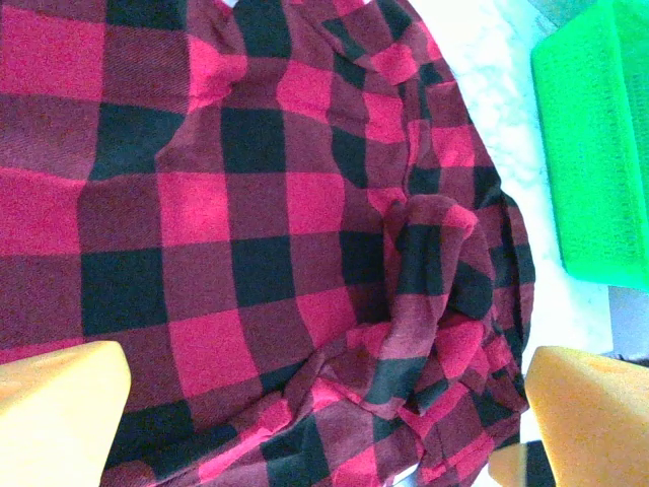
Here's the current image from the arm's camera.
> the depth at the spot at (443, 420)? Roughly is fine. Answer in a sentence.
I'd say 277 mm.
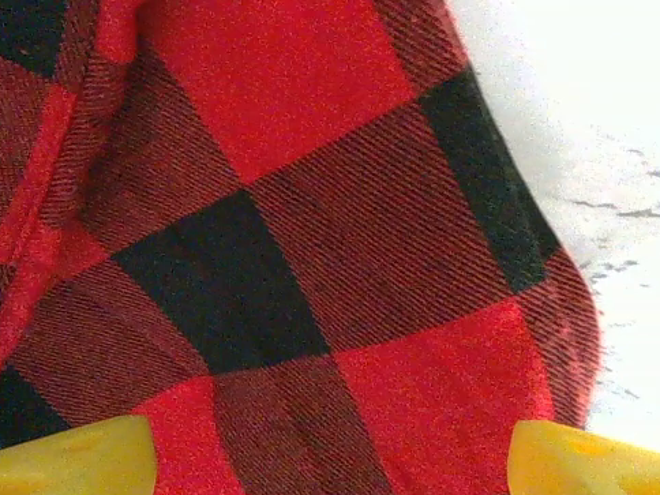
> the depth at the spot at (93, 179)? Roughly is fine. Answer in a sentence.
I'd say 121 mm.
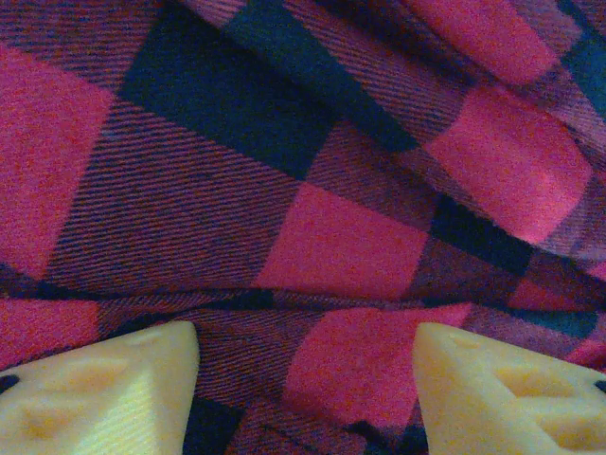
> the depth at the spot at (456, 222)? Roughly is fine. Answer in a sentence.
I'd say 99 mm.
